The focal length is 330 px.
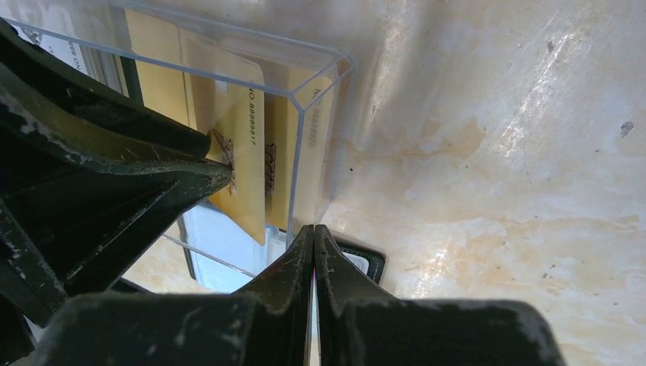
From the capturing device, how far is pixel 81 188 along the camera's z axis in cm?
9.3

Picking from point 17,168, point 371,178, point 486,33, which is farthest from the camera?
point 371,178

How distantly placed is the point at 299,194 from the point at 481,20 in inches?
4.42

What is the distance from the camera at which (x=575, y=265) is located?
0.533 feet

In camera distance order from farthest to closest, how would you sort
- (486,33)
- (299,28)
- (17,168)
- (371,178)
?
(371,178), (299,28), (486,33), (17,168)

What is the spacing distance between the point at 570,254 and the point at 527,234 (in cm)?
2.2

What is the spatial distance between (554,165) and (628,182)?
1.10 inches

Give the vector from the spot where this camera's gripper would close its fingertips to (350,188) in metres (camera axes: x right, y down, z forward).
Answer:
(0.019, -0.018, 0.039)

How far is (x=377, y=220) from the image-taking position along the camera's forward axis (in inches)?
7.58

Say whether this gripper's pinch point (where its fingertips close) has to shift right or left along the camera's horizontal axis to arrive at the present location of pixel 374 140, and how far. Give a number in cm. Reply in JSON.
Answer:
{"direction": "right", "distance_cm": 3.0}

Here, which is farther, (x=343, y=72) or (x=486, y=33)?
(x=343, y=72)

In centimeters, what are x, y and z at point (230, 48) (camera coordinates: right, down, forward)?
(-4.1, -6.0, 14.3)

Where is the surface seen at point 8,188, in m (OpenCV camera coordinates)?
(-0.072, 0.001, 0.074)

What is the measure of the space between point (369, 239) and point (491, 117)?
9.8 centimetres

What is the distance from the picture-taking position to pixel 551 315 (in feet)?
0.603

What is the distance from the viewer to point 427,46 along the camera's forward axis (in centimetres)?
13.5

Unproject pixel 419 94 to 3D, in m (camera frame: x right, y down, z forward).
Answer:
(0.043, -0.040, 0.146)

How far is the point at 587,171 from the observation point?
0.138 metres

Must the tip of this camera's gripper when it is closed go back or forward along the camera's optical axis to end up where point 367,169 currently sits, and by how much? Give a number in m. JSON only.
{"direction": "forward", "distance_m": 0.027}

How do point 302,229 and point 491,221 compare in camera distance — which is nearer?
point 302,229

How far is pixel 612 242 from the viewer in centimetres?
15.0

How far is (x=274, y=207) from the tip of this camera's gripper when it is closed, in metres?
0.041

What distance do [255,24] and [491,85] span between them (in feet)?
0.358

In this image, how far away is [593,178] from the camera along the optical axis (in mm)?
138

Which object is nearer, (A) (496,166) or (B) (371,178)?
(A) (496,166)

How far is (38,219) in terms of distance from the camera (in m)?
0.090

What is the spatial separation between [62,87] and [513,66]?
0.518 ft
